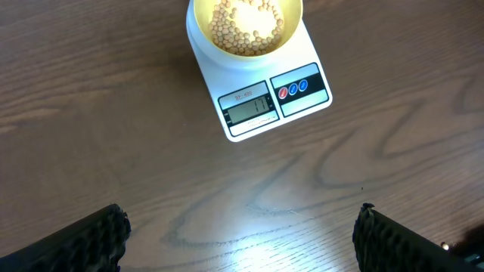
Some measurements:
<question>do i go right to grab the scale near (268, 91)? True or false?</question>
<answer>True.</answer>
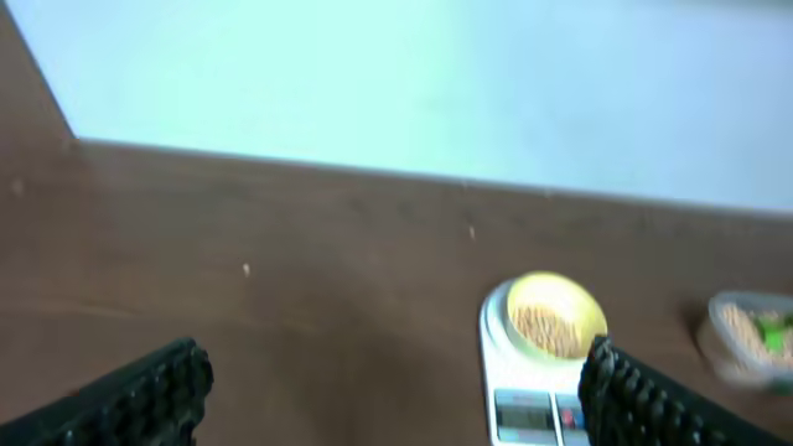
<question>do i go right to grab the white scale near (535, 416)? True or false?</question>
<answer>True.</answer>
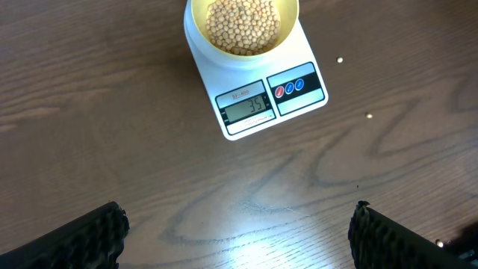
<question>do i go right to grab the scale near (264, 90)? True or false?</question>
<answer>True.</answer>
